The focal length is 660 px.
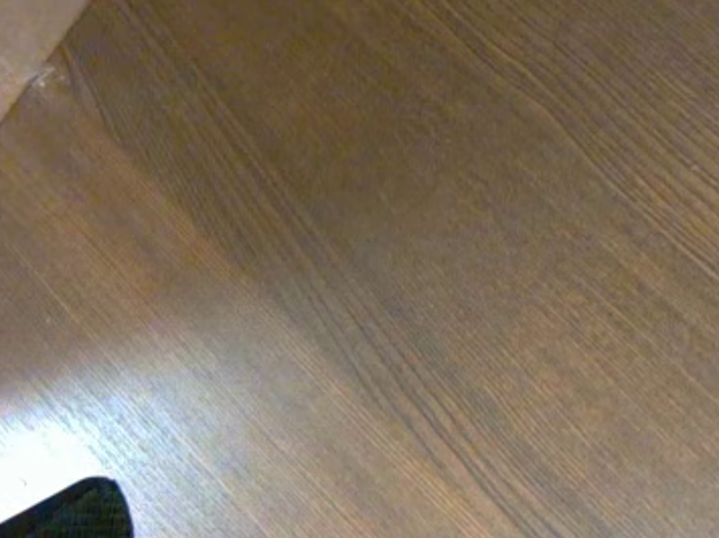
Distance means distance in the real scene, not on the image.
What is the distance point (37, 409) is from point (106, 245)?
0.373 feet

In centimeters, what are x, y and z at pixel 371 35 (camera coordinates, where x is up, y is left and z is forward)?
(12.9, -0.8, 36.8)

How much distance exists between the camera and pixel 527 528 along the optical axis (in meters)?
0.332

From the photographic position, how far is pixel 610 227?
320mm

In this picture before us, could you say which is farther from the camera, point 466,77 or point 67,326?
point 67,326

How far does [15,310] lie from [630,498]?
38.6 centimetres

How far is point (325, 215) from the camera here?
0.375 metres

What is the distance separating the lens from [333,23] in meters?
0.376

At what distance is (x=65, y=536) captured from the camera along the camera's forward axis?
8.5 cm

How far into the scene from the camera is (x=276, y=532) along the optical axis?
38.3cm

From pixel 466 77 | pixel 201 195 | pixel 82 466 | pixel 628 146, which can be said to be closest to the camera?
pixel 628 146

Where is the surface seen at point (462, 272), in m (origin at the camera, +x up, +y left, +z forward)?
(-0.002, -0.056, 0.347)

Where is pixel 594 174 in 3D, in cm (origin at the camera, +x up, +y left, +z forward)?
(4.8, -12.0, 32.3)

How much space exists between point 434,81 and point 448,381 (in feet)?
0.530

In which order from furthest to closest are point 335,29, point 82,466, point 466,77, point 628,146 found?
point 82,466
point 335,29
point 466,77
point 628,146

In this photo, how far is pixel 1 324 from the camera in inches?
17.84

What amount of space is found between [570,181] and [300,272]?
0.514ft

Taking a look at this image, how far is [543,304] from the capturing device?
0.331 m

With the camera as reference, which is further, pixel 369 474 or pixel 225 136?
pixel 225 136

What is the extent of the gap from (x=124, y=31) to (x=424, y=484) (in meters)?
0.322

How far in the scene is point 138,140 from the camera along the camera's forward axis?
41.9 cm

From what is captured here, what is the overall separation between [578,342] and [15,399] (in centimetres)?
35.2

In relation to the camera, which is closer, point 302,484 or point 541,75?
point 541,75
